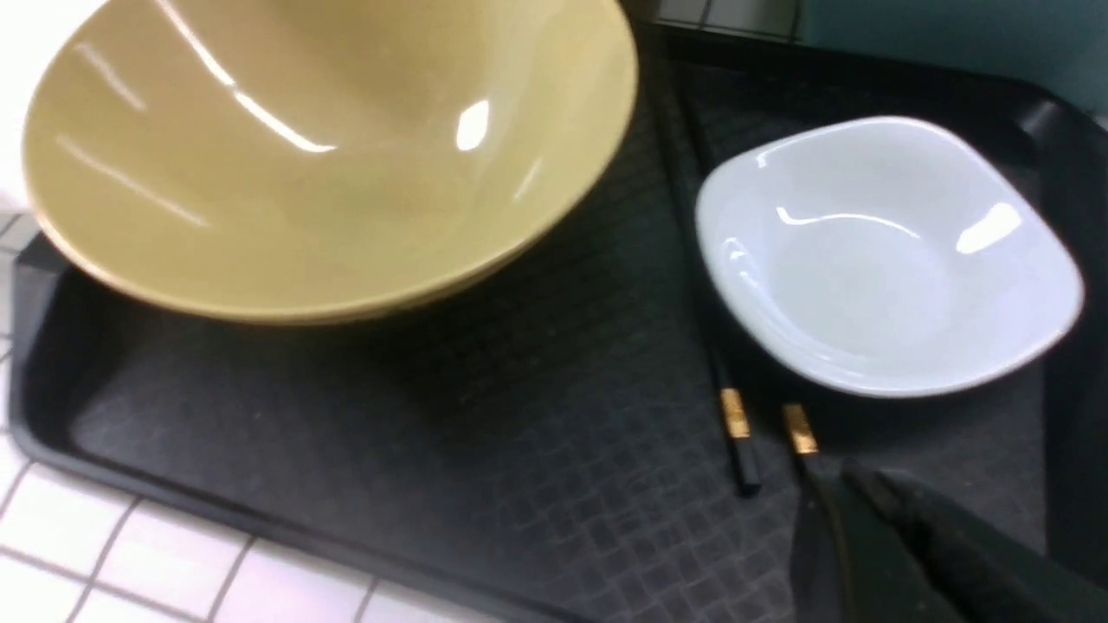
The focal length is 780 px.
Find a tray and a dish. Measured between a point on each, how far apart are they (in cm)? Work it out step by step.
Tray: at (467, 444), depth ≈ 30.5 cm
Dish: at (894, 273), depth ≈ 33.0 cm
Difference across the image ≈ 18.8 cm
Depth difference = 33.0 - 30.5 = 2.5 cm
Total distance = √(difference across the image² + depth difference²) = √(18.8² + 2.5²) = 19.0 cm
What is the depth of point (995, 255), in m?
0.313
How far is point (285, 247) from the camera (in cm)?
34.3
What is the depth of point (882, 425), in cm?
30.1
